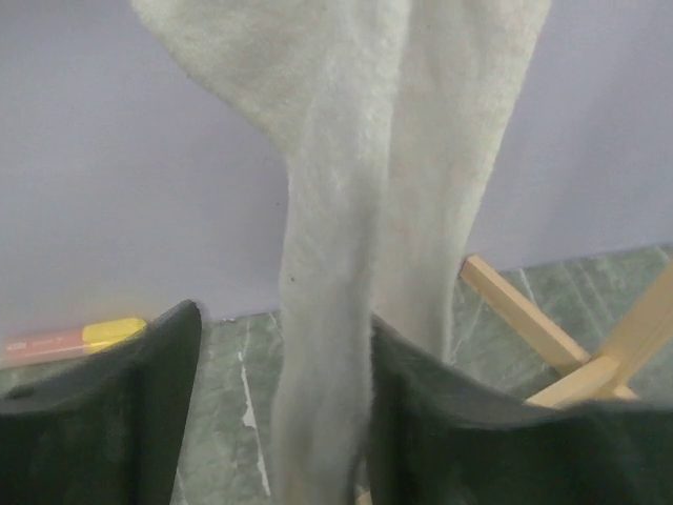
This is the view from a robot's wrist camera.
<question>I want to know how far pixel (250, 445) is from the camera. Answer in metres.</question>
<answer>0.290 metres.</answer>
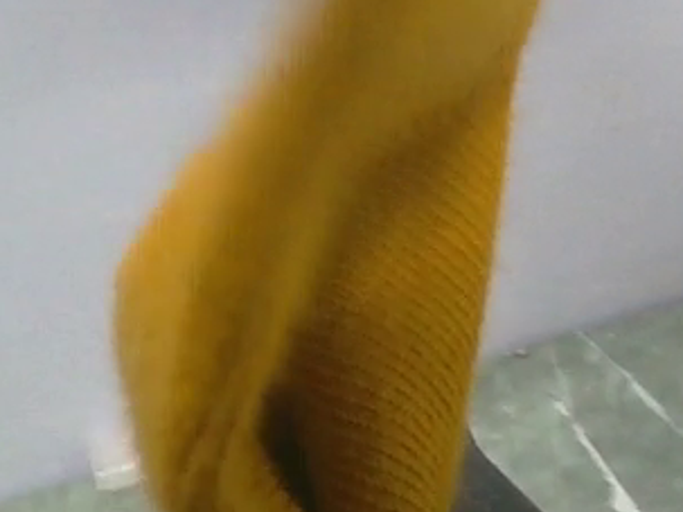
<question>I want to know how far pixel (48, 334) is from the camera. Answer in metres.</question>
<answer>0.351 metres.</answer>
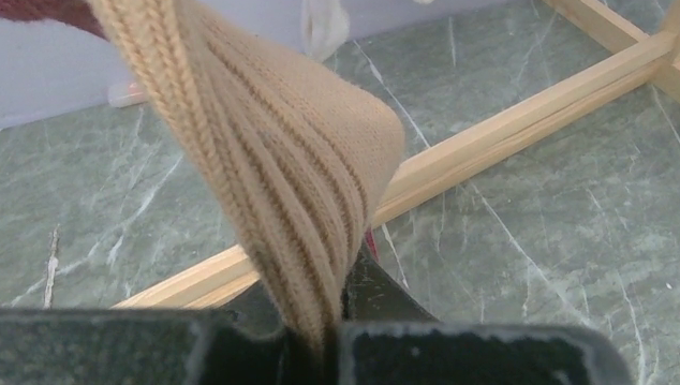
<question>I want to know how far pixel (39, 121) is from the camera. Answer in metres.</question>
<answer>0.403 metres.</answer>
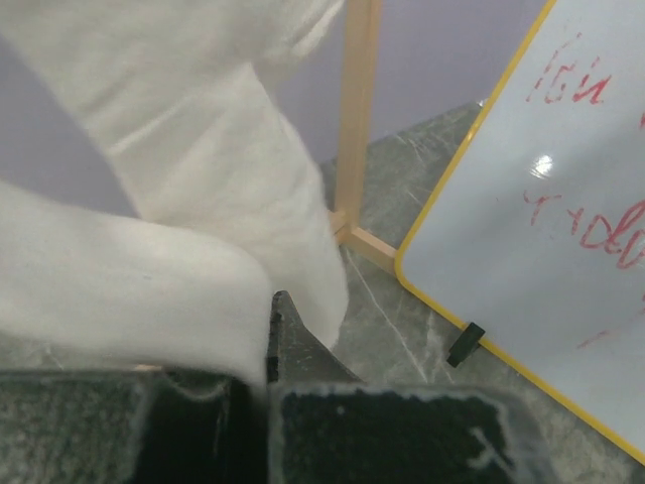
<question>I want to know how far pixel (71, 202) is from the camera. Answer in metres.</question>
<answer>0.403 metres.</answer>
